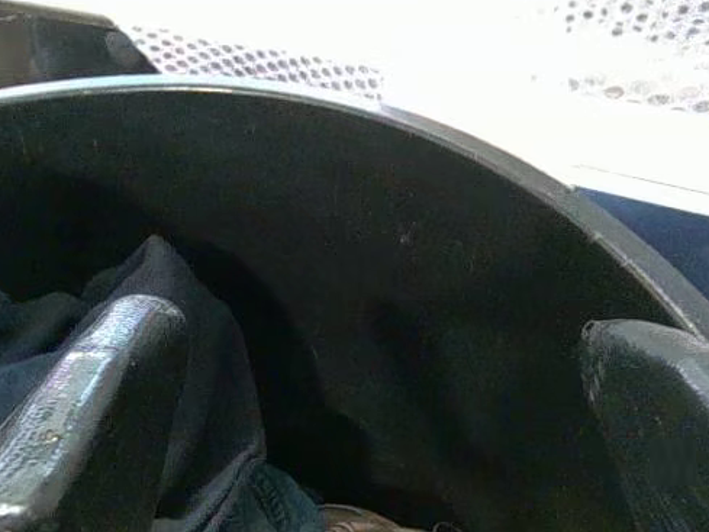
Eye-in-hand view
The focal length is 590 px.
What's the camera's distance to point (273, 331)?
249mm from the camera.
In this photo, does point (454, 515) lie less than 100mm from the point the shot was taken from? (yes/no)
no
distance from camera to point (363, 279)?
222mm.
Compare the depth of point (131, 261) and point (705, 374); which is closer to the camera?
Point (705, 374) is closest.
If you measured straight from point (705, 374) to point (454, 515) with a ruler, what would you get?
I get 195mm.
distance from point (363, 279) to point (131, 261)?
About 87mm.
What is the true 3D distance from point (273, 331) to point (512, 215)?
Around 117mm, point to point.
